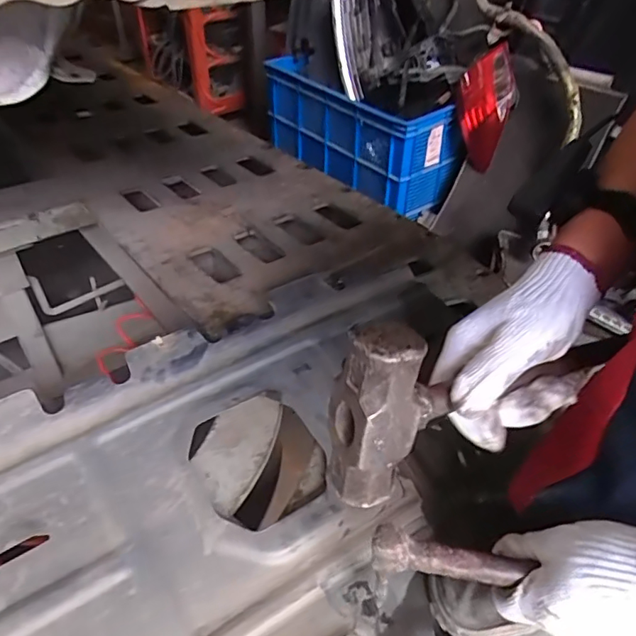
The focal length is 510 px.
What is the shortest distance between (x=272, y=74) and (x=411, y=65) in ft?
2.147

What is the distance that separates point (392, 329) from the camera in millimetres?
295

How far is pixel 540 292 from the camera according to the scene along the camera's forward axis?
358 mm

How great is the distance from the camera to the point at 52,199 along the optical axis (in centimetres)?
110.4

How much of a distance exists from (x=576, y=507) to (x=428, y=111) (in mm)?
1637

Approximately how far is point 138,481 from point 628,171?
0.536 meters

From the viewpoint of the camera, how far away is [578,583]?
1.129ft

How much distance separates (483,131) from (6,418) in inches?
64.66

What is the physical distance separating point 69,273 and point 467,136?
1436 mm

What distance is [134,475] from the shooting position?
54.4 centimetres

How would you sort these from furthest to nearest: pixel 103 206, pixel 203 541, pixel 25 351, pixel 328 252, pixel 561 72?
pixel 561 72
pixel 25 351
pixel 103 206
pixel 328 252
pixel 203 541

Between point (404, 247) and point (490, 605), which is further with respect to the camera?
point (404, 247)

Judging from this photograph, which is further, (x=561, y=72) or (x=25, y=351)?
(x=561, y=72)

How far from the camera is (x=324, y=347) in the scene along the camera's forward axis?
0.688 meters

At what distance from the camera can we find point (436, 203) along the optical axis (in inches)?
77.07

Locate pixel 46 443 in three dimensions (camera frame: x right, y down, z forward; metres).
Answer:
(-0.308, 0.142, 0.575)

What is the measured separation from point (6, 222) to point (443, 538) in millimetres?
990

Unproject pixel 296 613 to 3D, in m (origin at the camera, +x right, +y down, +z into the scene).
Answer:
(-0.020, 0.268, 0.459)

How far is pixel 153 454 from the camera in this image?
561 millimetres

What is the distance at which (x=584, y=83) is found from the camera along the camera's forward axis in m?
1.593

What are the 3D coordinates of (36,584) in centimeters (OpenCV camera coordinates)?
(-25.8, 24.5, 46.4)

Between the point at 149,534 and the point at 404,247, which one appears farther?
the point at 404,247

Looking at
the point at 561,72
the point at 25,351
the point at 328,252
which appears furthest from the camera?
the point at 561,72
